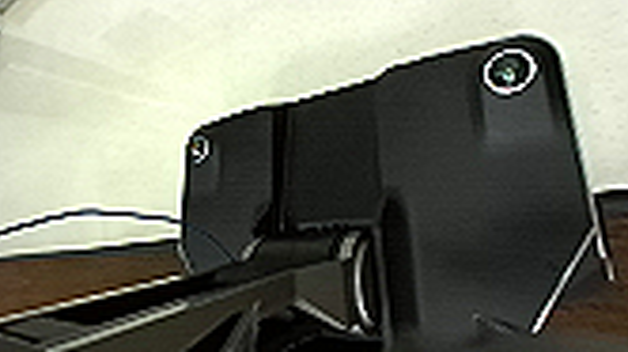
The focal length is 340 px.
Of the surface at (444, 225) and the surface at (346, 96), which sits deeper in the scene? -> surface at (346, 96)
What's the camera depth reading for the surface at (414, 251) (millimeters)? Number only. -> 446
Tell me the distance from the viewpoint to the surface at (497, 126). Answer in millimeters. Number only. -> 432
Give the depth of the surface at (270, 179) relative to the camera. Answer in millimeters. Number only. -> 590
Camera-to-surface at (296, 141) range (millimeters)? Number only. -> 625
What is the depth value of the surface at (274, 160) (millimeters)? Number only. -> 599
